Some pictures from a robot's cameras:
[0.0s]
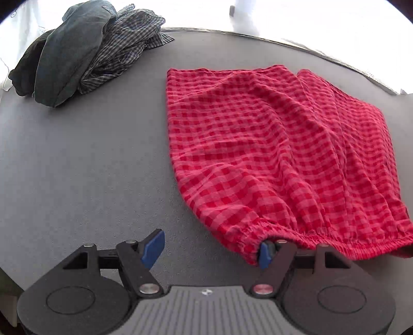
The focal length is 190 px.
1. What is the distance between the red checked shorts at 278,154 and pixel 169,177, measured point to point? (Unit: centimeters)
14.0 cm
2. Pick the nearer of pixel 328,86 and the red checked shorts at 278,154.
the red checked shorts at 278,154
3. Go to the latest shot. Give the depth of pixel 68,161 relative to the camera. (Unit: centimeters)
25.8 cm
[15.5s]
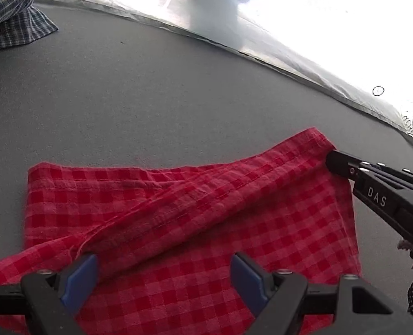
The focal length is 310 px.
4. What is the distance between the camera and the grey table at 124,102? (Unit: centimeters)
28.0 cm
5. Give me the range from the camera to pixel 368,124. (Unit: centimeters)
52.5 cm
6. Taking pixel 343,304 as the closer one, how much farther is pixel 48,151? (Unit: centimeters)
13.5 cm
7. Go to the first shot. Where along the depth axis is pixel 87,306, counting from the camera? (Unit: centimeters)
4.4 cm
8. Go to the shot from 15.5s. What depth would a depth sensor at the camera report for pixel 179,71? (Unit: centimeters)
35.6 cm
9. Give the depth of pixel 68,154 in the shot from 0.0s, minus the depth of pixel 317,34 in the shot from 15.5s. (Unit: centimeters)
-18.6 cm
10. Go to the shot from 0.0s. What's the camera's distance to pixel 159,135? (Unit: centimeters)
27.7 cm
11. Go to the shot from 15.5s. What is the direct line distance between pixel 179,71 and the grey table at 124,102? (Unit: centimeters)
10.3 cm
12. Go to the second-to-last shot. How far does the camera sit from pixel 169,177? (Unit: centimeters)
24.5 cm
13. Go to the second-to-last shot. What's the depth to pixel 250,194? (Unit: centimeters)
18.4 cm
